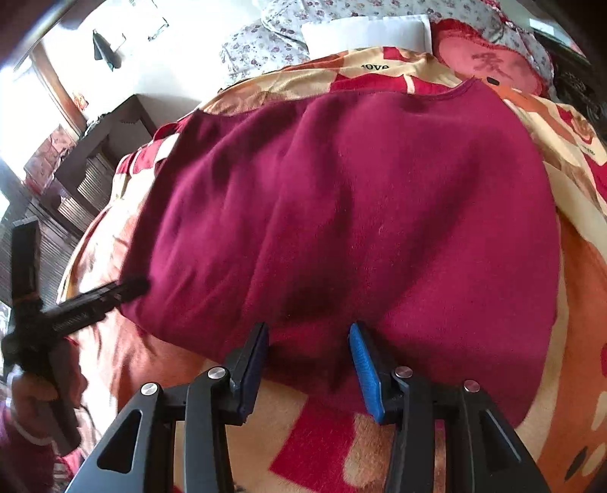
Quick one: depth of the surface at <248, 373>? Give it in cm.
~7.9 centimeters.
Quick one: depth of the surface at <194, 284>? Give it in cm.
~16.1 centimeters.
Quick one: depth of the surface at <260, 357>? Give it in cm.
~9.7 centimeters.
